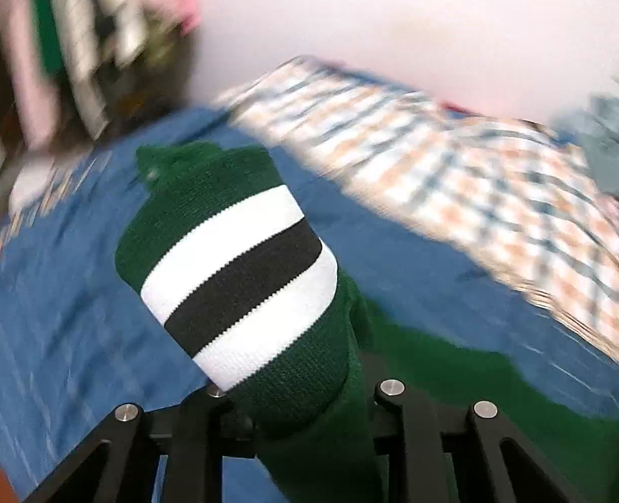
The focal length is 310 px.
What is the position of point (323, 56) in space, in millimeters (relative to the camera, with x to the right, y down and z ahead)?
(62, -783, 1071)

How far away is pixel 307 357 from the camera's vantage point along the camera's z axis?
0.06 m

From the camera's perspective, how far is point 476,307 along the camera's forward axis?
1.211 ft

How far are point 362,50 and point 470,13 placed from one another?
44.0 cm

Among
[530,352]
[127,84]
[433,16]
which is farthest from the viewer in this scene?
[127,84]

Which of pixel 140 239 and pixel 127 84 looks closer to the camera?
pixel 140 239

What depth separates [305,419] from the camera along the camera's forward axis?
0.06m

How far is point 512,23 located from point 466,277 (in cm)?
89.5

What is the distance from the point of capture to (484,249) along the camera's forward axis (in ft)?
1.47

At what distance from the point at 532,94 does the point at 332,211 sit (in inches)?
34.20

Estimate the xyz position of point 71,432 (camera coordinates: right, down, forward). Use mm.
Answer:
(-247, 191, 210)

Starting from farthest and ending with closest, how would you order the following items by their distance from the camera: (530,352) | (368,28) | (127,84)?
1. (127,84)
2. (368,28)
3. (530,352)

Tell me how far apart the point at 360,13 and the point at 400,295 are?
105.4cm

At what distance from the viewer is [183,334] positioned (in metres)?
0.06

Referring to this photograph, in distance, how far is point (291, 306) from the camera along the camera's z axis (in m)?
0.07

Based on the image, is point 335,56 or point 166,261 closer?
point 166,261

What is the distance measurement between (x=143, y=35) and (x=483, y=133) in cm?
138.4

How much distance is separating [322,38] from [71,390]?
1306 mm

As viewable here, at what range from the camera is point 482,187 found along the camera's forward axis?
1.873 ft

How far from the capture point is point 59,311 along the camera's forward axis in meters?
0.31

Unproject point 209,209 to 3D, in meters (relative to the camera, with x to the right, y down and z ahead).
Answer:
(-0.020, -0.009, 0.061)

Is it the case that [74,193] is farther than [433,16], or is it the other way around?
[433,16]

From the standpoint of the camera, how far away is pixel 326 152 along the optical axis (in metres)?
0.61
